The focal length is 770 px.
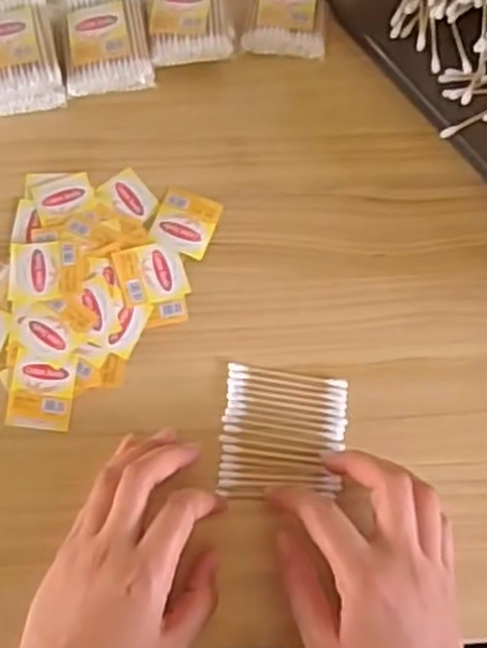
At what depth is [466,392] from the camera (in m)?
0.486

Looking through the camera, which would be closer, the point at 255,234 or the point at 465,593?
the point at 465,593

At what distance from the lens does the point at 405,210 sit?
0.512m

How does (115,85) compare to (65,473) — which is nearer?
(65,473)

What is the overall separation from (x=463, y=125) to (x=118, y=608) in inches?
14.61

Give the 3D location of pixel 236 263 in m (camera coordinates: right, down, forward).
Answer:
(-0.006, -0.039, 0.500)

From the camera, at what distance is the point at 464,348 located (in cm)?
49.1

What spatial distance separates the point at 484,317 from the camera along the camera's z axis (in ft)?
1.623

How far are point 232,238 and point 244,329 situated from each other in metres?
0.061

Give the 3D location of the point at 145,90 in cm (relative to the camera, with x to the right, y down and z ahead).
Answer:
(-6.8, -16.1, 52.4)

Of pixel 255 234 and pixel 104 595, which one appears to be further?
pixel 255 234

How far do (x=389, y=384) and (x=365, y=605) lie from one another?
140 mm

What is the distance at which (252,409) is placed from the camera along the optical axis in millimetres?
476

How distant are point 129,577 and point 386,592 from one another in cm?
12.7

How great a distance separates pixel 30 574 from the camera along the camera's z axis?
1.422 feet

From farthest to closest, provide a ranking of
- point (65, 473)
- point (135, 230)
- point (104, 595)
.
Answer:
point (135, 230) → point (65, 473) → point (104, 595)

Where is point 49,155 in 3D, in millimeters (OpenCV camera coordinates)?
(-132, -115, 510)

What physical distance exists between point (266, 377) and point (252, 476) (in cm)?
6.0

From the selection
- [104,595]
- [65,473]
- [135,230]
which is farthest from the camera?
[135,230]

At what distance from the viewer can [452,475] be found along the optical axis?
1.563ft

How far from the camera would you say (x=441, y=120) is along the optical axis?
1.748ft

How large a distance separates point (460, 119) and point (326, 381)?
0.201 metres

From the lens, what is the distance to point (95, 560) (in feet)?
1.324
